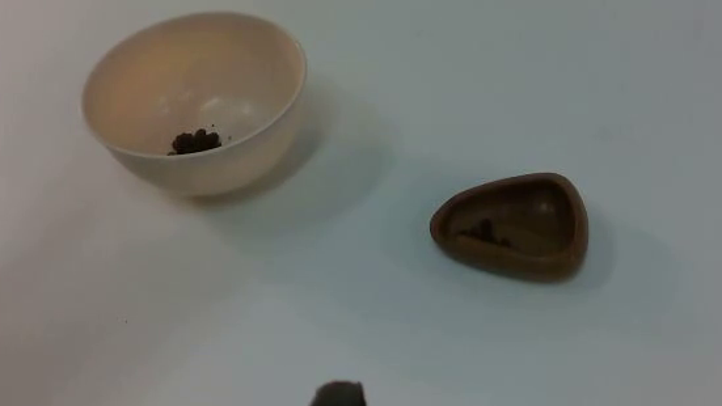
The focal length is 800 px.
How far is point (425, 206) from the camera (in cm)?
52.0
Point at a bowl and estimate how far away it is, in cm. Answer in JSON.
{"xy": [223, 73], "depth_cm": 58.4}
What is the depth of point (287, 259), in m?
0.500
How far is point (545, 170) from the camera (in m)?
0.533
